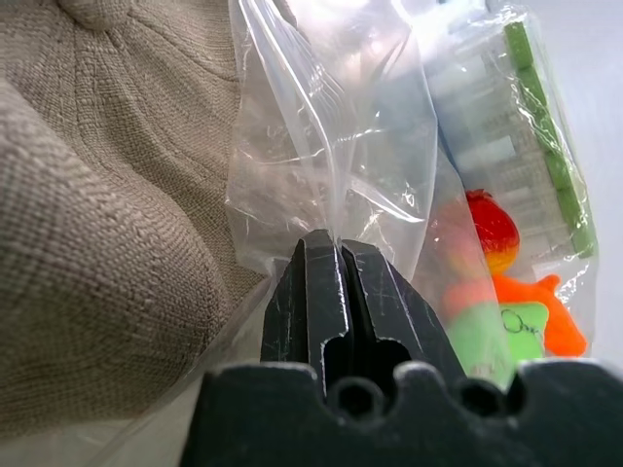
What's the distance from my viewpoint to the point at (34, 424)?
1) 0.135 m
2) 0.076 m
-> 2
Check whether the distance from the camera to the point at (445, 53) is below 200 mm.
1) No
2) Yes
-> 1
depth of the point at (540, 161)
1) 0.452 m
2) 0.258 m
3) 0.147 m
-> 2
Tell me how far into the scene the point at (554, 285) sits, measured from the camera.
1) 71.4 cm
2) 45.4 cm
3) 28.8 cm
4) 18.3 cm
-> 3
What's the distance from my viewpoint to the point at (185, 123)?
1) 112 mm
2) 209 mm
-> 1
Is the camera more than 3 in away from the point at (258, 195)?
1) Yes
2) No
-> 1
